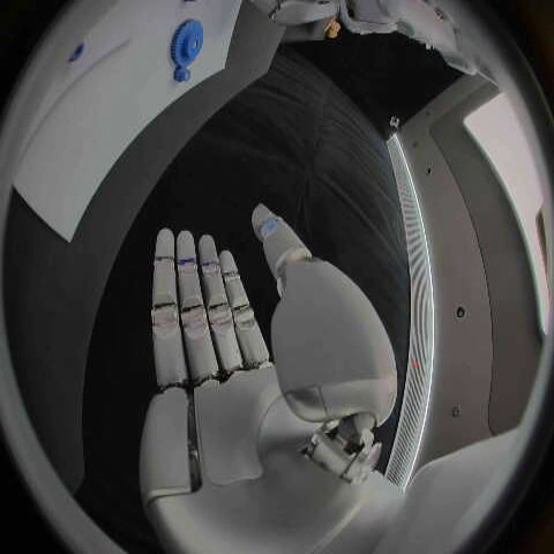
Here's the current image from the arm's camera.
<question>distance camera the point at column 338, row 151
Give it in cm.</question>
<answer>~104.2 centimeters</answer>
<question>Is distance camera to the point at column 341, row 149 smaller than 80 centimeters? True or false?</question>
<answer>false</answer>
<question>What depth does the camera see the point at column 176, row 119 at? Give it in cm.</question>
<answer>~19.4 centimeters</answer>
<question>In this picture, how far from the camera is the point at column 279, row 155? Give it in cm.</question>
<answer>~77.1 centimeters</answer>
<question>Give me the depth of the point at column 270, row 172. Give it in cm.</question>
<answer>~72.3 centimeters</answer>
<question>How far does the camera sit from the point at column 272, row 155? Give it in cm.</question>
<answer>~75.1 centimeters</answer>
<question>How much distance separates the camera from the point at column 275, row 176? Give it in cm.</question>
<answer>~73.0 centimeters</answer>
